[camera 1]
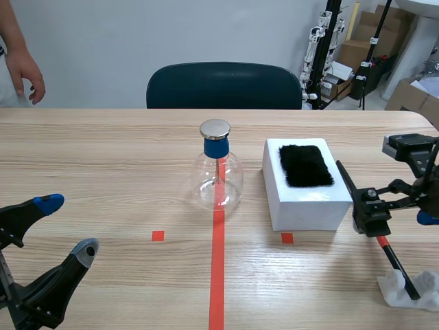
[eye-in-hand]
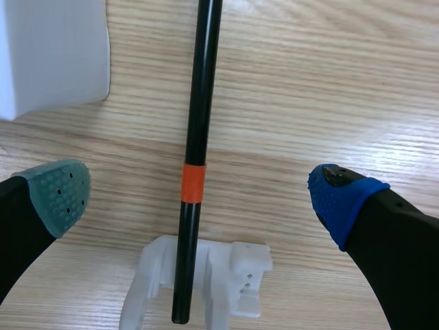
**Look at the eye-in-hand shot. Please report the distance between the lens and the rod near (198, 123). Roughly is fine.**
5 in

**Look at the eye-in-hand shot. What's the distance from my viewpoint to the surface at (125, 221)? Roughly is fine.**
7 in

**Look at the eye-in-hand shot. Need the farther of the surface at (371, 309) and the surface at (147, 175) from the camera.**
the surface at (371, 309)

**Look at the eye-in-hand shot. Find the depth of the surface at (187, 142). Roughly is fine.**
6 in

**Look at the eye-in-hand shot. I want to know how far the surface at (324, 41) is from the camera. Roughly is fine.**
6 in

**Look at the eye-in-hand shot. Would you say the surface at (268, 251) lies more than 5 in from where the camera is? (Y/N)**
Y

